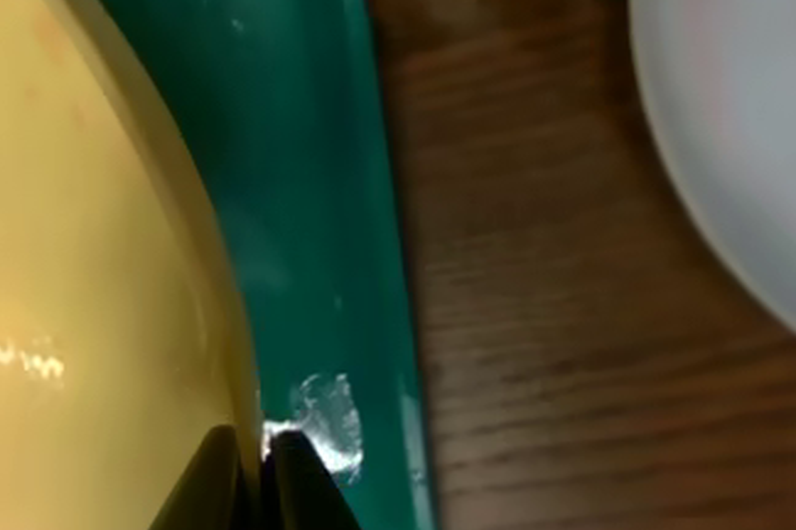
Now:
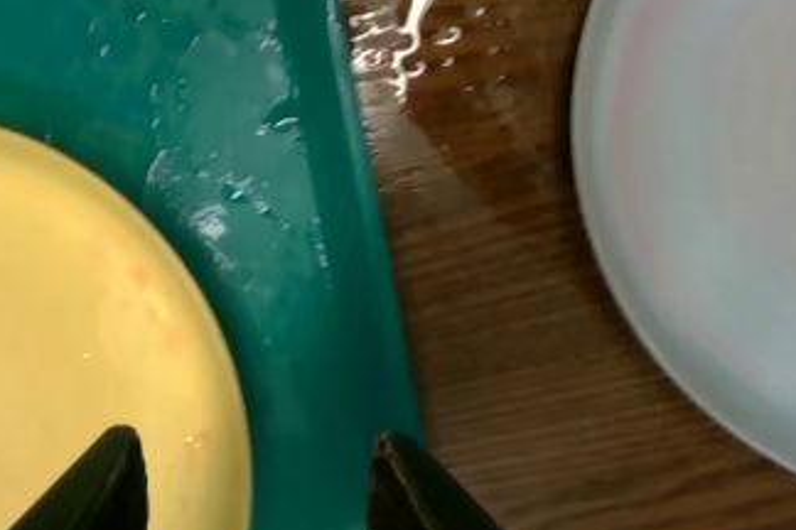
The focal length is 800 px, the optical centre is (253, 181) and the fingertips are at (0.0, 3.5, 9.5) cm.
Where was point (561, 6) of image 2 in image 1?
out of view
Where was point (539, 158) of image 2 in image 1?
out of view
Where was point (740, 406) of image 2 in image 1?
[793, 281]
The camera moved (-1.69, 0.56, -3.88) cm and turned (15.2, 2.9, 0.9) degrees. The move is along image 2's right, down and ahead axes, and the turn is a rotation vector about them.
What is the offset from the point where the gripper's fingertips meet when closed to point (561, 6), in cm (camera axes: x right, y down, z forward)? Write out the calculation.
Same point in image 1: out of view, so can't triangulate
Depth ≈ 21.1 cm
Right of the camera = (x - centre x) * depth / focal length = (561 - 253) * 21.1 / 800 = 8.1 cm
Down from the camera = (y - centre y) * depth / focal length = (6 - 181) * 21.1 / 800 = -4.6 cm
From the fingertips = (right, down, depth) - fingertips = (8.1, -4.6, 21.1) - (0.0, 3.5, 9.5) = (8.1, -8.1, 11.6) cm
Is that point where the fingertips would close? no
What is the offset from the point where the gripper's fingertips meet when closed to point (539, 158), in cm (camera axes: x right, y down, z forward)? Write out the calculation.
Same point in image 1: out of view, so can't triangulate
Depth ≈ 21.1 cm
Right of the camera = (x - centre x) * depth / focal length = (539 - 253) * 21.1 / 800 = 7.5 cm
Down from the camera = (y - centre y) * depth / focal length = (158 - 181) * 21.1 / 800 = -0.6 cm
From the fingertips = (right, down, depth) - fingertips = (7.5, -0.6, 21.1) - (0.0, 3.5, 9.5) = (7.5, -4.1, 11.6) cm
Is that point where the fingertips would close? no
